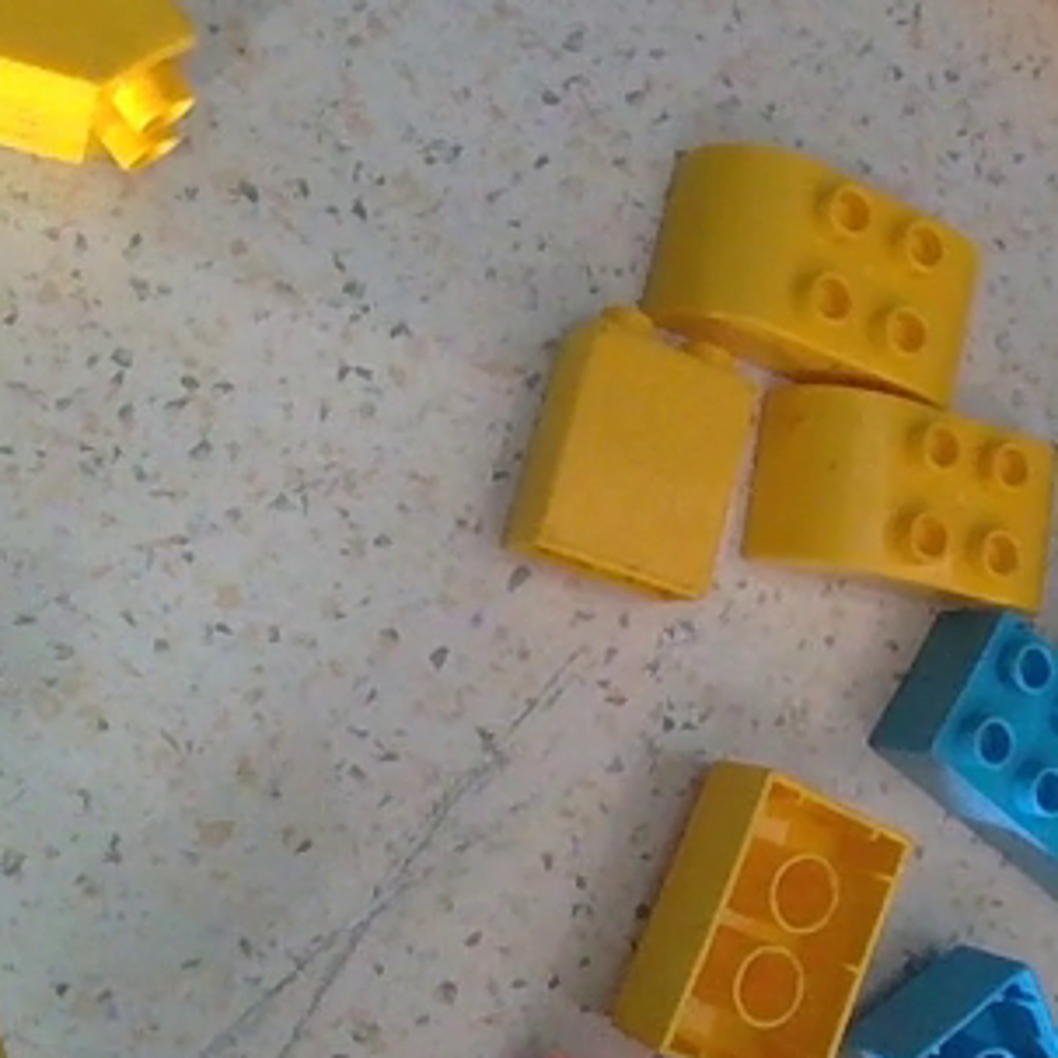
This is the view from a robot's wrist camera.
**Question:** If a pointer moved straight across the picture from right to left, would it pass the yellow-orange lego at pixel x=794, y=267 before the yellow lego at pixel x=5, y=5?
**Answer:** Yes.

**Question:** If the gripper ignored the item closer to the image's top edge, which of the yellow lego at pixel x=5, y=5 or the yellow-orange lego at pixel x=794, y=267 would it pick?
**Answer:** The yellow-orange lego.

